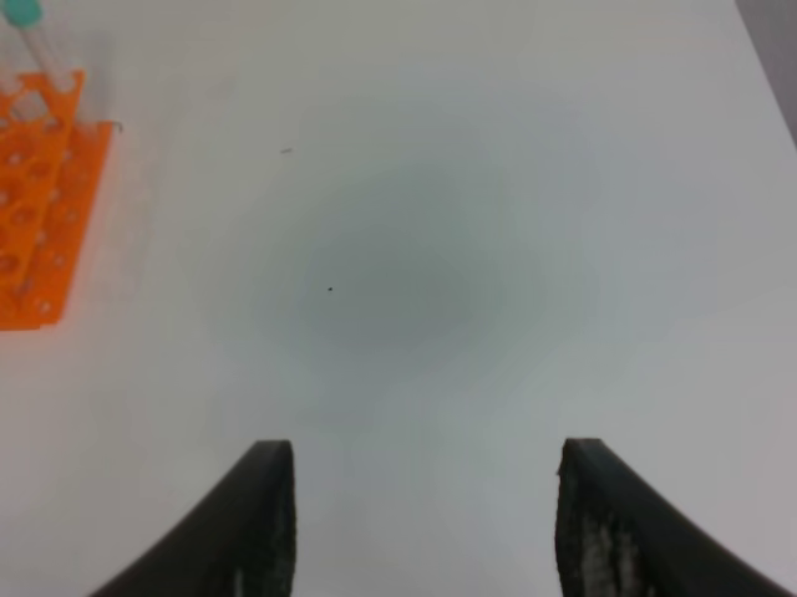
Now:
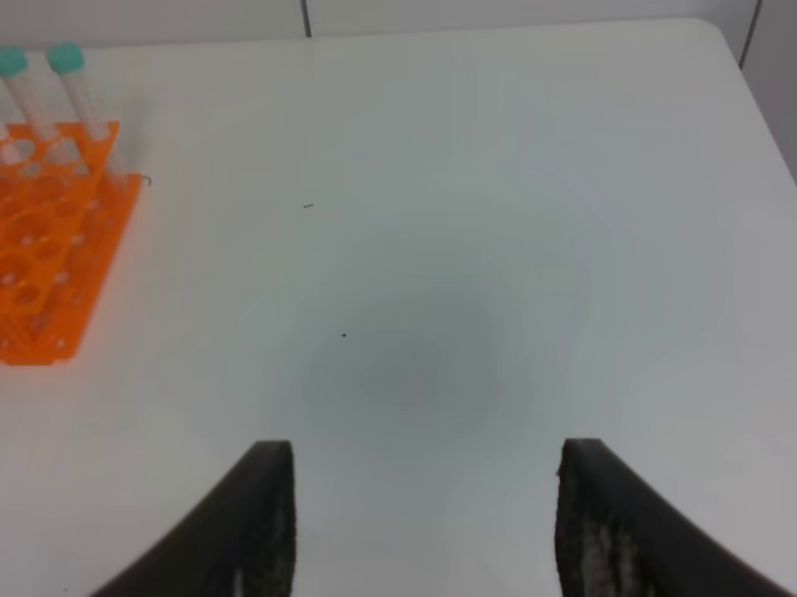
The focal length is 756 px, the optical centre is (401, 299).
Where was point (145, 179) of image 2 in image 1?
[115, 126]
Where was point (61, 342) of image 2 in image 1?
[46, 306]
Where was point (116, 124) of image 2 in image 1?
[81, 73]
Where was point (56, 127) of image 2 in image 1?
[19, 79]
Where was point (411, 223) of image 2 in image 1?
[390, 167]
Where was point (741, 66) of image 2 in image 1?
out of view
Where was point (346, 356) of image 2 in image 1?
[330, 311]
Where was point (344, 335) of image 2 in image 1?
[329, 289]
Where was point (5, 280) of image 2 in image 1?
out of view
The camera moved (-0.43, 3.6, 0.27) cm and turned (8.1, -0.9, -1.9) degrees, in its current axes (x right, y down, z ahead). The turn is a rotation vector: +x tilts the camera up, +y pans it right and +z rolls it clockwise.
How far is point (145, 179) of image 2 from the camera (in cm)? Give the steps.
Match in image 1: (115, 126)
Lens distortion: small
Without the rotation = (115, 126) rotated by (-8.1, 0.9, 1.9) degrees = (139, 227)
Disparity in y = 227 − 179 = 48 px
Pixels from centre = 227 − 299 = -72 px
Depth = (focal length × move down − pixels from centre × move ahead) ÷ disparity = (756 × 3.6 − (-72) × 0.27) ÷ 48 = (2721.6 − (-19.44)) ÷ 48 = 2741.04 ÷ 48 = 57.1 cm
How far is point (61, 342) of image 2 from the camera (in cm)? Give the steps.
Match in image 1: (46, 306)
Lens distortion: small
Without the rotation = (46, 306) rotated by (-8.1, 0.9, 1.9) degrees = (55, 402)
Disparity in y = 402 − 342 = 60 px
Pixels from centre = 402 − 299 = 103 px
Depth = (focal length × move down − pixels from centre × move ahead) ÷ disparity = (756 × 3.6 − 103 × 0.27) ÷ 60 = (2721.6 − 27.81) ÷ 60 = 2693.79 ÷ 60 = 44.9 cm
